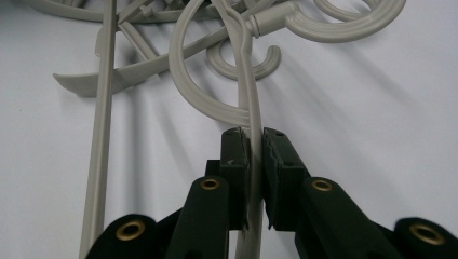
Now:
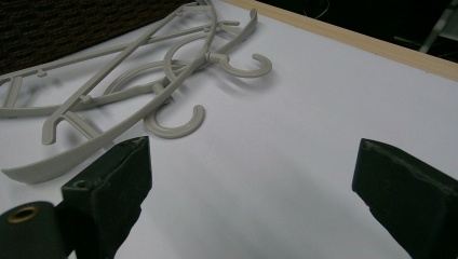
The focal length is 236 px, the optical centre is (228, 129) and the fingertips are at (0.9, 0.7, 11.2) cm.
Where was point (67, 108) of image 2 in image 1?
[125, 17]
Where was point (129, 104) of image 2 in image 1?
[192, 27]
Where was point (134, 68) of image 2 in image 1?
out of view
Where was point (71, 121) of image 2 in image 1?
[128, 34]
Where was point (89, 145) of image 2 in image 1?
[143, 66]
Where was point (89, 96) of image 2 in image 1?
[150, 8]
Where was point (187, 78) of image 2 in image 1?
[267, 8]
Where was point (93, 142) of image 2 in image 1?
[148, 65]
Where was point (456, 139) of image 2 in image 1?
out of view
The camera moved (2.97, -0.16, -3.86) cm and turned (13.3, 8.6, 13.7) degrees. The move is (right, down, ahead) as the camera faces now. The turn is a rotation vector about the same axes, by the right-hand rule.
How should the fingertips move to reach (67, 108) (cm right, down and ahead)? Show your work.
Same point in image 1: (125, 17)
Lens distortion: small
Without the rotation = (125, 17) rotated by (-13.3, -8.6, -13.7) degrees = (70, 103)
Shift in y = 103 - 108 = -5 px, too small to triangulate
Depth by eye ≈ 23.5 cm
Right of the camera ≈ -16.2 cm
Down from the camera ≈ -2.1 cm
From the fingertips = (right, down, depth) - fingertips = (-16.2, -2.1, 23.5) - (0.9, 0.7, 11.2) = (-17.1, -2.8, 12.3) cm
Would the fingertips close on that exact spot? no
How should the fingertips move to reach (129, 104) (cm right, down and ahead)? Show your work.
Same point in image 1: (192, 27)
Lens distortion: small
Without the rotation = (192, 27) rotated by (-13.3, -8.6, -13.7) degrees = (142, 99)
Shift in x = 142 - 129 = 13 px
Pixels from centre = 142 - 228 = -86 px
Depth = (focal length * move right - pixels from centre * move ahead) / shift = (236 * 2.97 - (-86) * (-3.86)) / 13 = (700.92 - 331.96) / 13 = 368.96 / 13 = 28.4 cm
Right of the camera ≈ -12.1 cm
Down from the camera ≈ -3.1 cm
From the fingertips = (right, down, depth) - fingertips = (-12.1, -3.1, 28.4) - (0.9, 0.7, 11.2) = (-13.0, -3.8, 17.2) cm
Would the fingertips close on that exact spot? no
